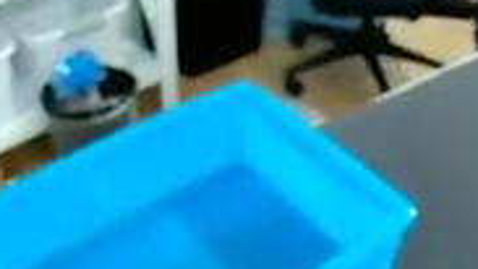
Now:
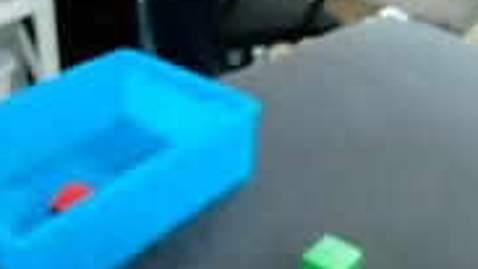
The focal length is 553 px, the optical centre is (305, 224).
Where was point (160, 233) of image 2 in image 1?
out of view
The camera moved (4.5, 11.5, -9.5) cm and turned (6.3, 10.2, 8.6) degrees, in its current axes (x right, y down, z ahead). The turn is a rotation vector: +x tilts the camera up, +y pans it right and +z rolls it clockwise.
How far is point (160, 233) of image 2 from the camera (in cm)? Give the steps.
Same point in image 1: out of view, so can't triangulate
Depth by eye ~ 39.9 cm
